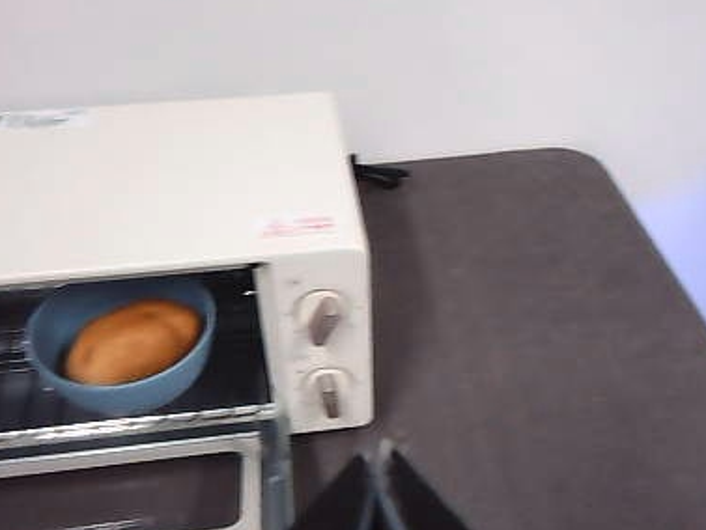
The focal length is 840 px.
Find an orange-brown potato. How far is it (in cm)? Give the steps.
Pixel: (129, 342)
Opposite edges: (62, 368), (199, 318)
Apparent span = √((199 − 62)² + (368 − 318)²) = 146 px
Physical span ≈ 10.0 cm
Depth = focal length × physical span ÷ apparent span = 840 × 10.0 ÷ 146 = 57.5 cm
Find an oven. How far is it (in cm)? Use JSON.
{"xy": [90, 167], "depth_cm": 59.1}
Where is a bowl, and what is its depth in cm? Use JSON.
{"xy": [185, 376], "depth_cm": 58.7}
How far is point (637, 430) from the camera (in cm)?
68.7
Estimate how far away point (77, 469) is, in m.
0.645
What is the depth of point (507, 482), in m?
0.645
